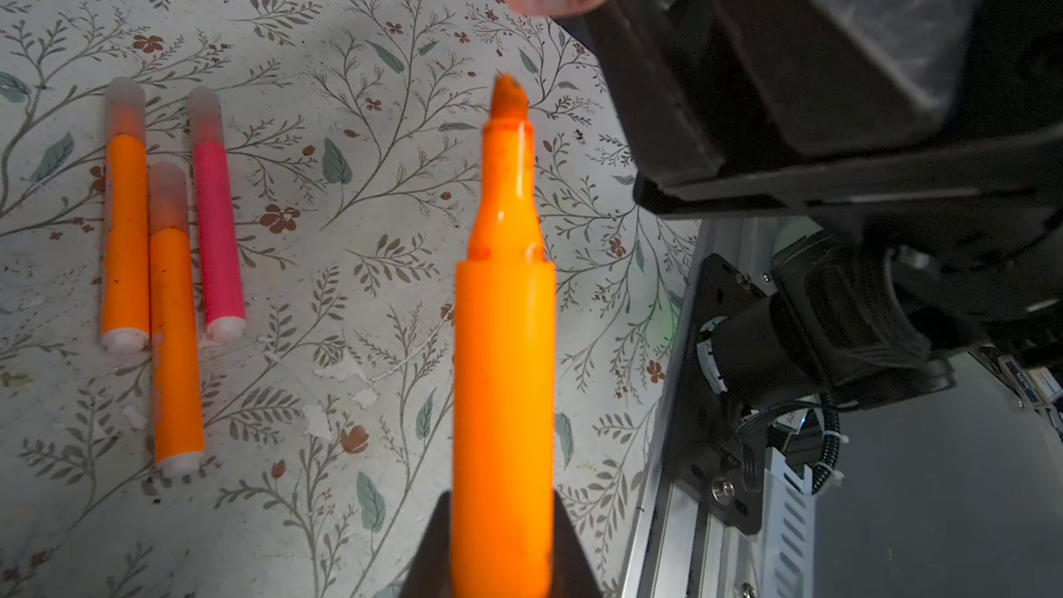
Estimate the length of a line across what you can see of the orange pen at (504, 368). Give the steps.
Actual span ~ 1.5 cm
Edge pixels: (455, 367), (553, 369)
Span in pixels = sqrt((553 - 455)**2 + (369 - 367)**2) = 98 px
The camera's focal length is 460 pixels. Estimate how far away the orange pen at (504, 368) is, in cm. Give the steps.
Distance = focal length * actual span / span in pixels = 460 * 1.5 / 98 = 7.0 cm
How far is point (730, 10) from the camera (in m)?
0.071
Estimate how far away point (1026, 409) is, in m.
0.545
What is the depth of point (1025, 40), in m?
0.065
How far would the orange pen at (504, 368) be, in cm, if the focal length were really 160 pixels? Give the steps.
Distance = focal length * actual span / span in pixels = 160 * 1.5 / 98 = 2.4 cm
